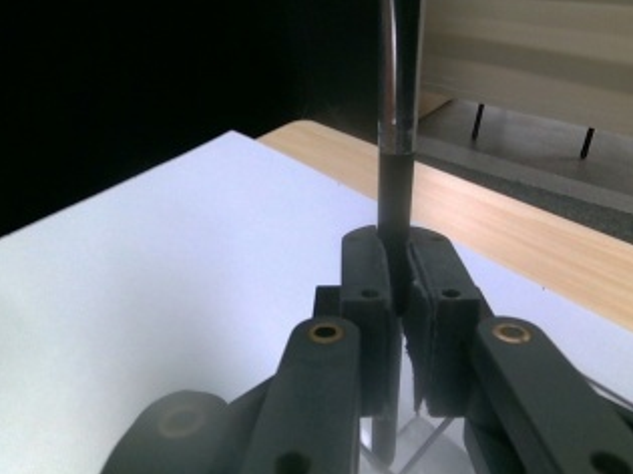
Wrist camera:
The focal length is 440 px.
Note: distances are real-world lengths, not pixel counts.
The spot at (529,65) lies at a distance from the spot at (298,215) of about 3.9 ft.
Between the spot at (529,65) and the spot at (57,133), the one that lies farther from the camera is the spot at (529,65).
Of the spot at (298,215) and the spot at (605,262), the one with the larger depth is the spot at (298,215).
The spot at (581,181) lies at a distance from the spot at (497,181) of about 0.9 ft.
The spot at (603,145) is at a depth of 5.1 ft.
